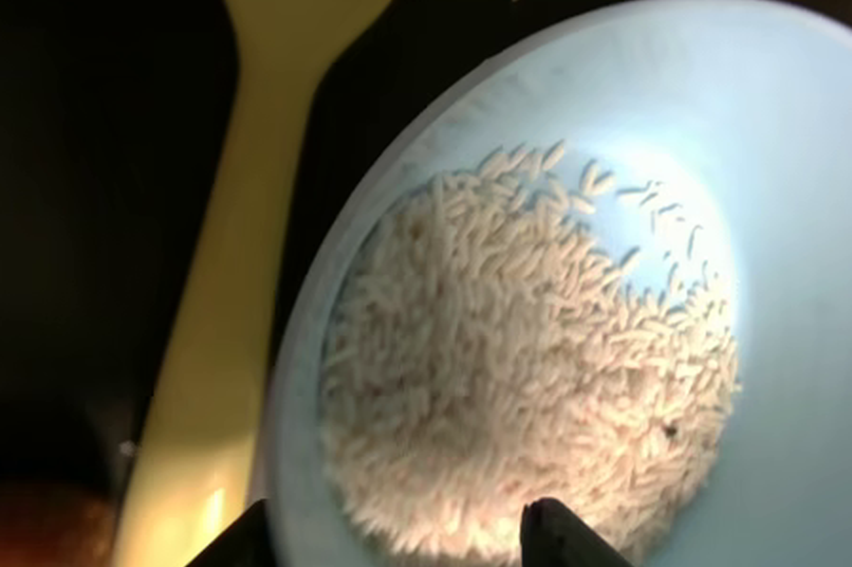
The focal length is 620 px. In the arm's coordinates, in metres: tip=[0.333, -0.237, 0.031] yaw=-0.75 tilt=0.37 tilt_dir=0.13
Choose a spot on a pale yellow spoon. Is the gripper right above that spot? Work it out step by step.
Pale yellow spoon: at (302, 12)
Where the gripper would land: (374, 485)
Gap right in the image ~ -0.011 m
Gap up in the image ~ 0.080 m
Image right, in the arm's axes = (cos(yaw), sin(yaw)) = (cos(-0.75), sin(-0.75)) = (0.732, -0.682)
Image up, in the arm's axes = (-sin(yaw), cos(yaw)) = (0.682, 0.732)
Move = gap right * image right + gap up * image up = -0.011 * (0.732, -0.682) + 0.080 * (0.682, 0.732) = (0.047, 0.066) m
New position = tip + move = (0.333, -0.237) + (0.047, 0.066) = (0.380, -0.171) m
Length of the move = sqrt(0.047**2 + 0.066**2) = 0.081 m
Lined up (within 0.02 m)? 0.081 >= 0.02, so no
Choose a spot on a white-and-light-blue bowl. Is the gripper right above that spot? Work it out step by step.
White-and-light-blue bowl: at (727, 95)
Where the gripper would land: (374, 485)
Gap right in the image ~ 0.053 m
Gap up in the image ~ 0.067 m
Image right, in the arm's axes = (cos(yaw), sin(yaw)) = (cos(-0.75), sin(-0.75)) = (0.732, -0.682)
Image up, in the arm's axes = (-sin(yaw), cos(yaw)) = (0.682, 0.732)
Move = gap right * image right + gap up * image up = 0.053 * (0.732, -0.682) + 0.067 * (0.682, 0.732) = (0.084, 0.013) m
New position = tip + move = (0.333, -0.237) + (0.084, 0.013) = (0.417, -0.224) m
Length of the move = sqrt(0.084**2 + 0.013**2) = 0.085 m
Lined up (within 0.02 m)? 0.085 >= 0.02, so no
